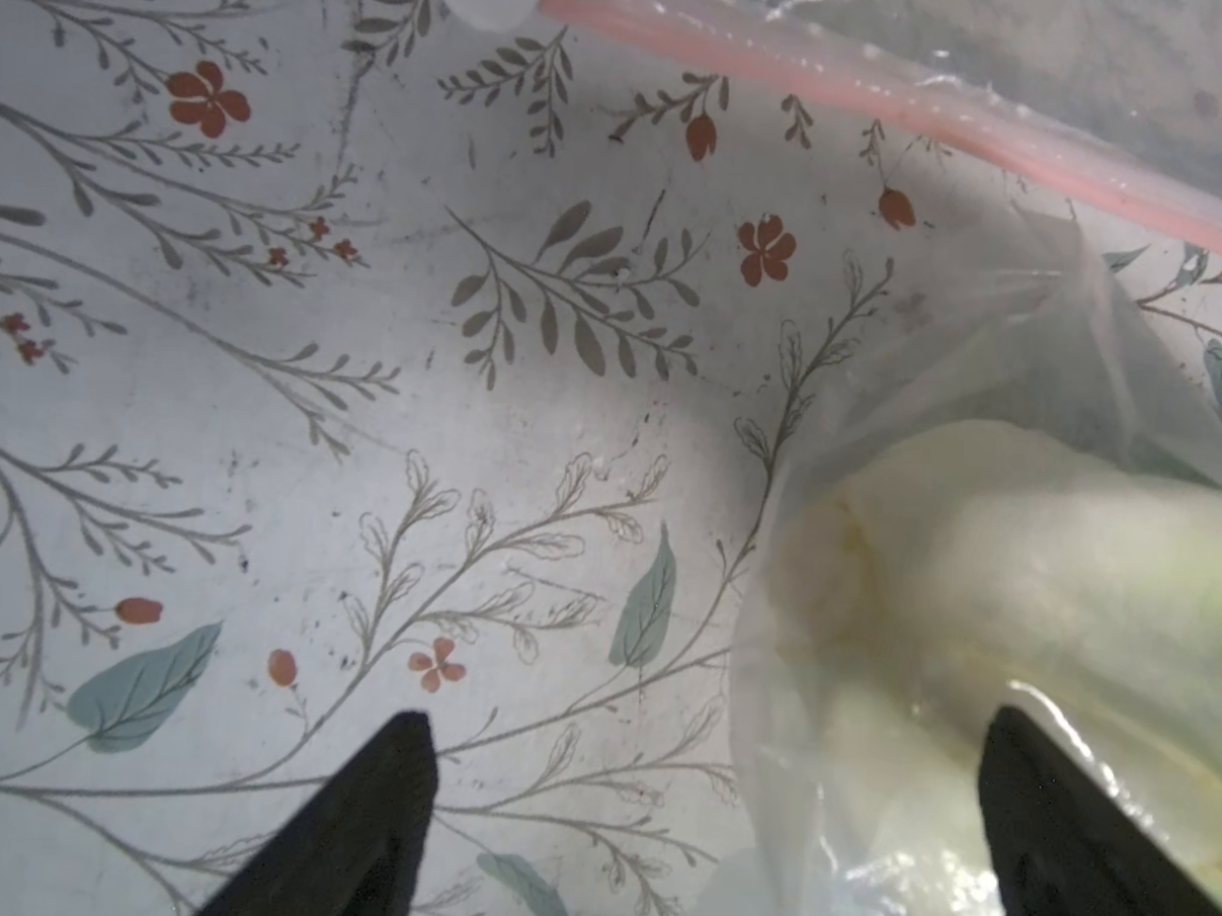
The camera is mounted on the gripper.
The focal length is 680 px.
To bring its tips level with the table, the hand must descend 0.080 m.
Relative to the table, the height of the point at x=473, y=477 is 0.000 m.
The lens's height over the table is 0.168 m.
